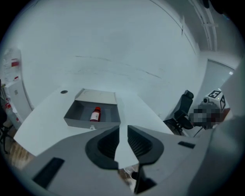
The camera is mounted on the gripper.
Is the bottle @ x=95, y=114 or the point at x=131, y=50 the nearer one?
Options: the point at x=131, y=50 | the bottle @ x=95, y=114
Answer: the bottle @ x=95, y=114
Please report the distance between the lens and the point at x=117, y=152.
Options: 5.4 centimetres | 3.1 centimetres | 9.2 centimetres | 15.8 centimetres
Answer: 15.8 centimetres
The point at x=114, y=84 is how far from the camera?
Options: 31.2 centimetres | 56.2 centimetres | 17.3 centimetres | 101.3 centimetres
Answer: 56.2 centimetres
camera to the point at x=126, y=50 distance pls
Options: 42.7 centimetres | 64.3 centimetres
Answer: 42.7 centimetres
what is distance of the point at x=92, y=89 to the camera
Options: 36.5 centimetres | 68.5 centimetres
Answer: 36.5 centimetres
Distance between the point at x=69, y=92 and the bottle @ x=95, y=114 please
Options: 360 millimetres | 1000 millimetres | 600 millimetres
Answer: 360 millimetres
